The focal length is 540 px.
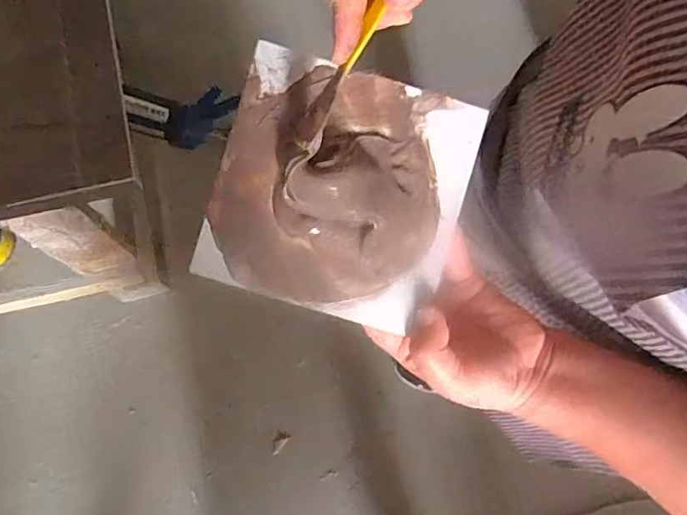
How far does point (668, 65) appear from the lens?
0.773ft

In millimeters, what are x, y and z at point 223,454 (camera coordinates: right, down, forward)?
(-266, 436, 1190)

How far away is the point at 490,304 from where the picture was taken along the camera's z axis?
377mm

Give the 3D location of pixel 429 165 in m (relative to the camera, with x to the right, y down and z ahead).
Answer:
(0.054, -0.058, 0.345)

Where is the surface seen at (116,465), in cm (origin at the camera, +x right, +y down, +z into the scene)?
(-48.4, 44.3, 113.3)

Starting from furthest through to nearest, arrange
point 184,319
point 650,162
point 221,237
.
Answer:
point 184,319, point 221,237, point 650,162

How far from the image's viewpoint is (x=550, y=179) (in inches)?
11.98

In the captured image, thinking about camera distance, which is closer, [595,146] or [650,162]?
[650,162]

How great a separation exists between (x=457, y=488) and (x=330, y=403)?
0.331m

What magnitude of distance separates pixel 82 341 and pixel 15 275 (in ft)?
0.820

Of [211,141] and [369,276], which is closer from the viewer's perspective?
[369,276]

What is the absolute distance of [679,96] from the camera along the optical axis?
0.228 m

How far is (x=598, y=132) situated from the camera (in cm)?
26.9

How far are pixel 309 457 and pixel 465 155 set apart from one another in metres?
1.011

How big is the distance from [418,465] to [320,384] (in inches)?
11.29

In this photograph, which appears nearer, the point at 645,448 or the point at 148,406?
the point at 645,448

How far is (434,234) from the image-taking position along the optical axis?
0.344m

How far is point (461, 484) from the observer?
1.175m

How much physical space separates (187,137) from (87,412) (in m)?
0.645

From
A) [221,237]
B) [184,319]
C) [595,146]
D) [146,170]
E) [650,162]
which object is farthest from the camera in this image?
[184,319]

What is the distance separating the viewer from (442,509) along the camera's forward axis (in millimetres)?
1163

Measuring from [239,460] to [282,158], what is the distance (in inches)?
39.77

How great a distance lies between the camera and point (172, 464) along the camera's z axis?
116.0cm
